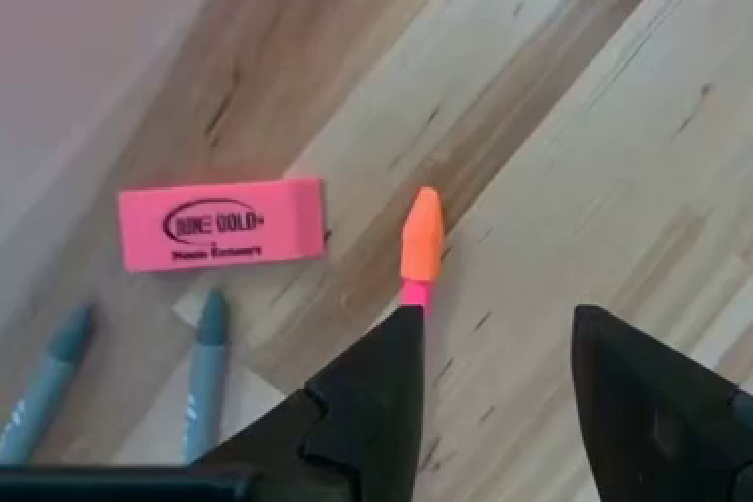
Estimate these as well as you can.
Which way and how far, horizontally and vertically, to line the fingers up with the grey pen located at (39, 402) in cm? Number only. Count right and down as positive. (-11.7, 4.5)
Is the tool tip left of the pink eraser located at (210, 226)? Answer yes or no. no
